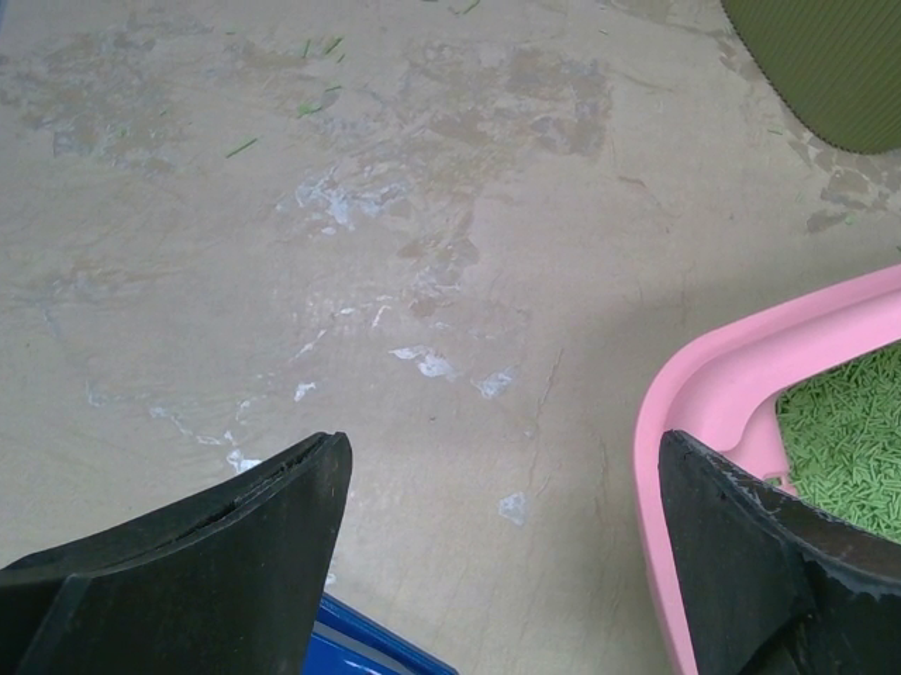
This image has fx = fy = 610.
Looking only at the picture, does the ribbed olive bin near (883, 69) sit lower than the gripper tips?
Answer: No.
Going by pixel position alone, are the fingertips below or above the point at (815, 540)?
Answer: In the photo, the fingertips are above the point at (815, 540).
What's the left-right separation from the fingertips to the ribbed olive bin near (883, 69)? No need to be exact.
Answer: Maybe 22 cm right.
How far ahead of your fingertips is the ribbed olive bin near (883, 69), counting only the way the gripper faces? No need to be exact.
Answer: 28 cm or so.
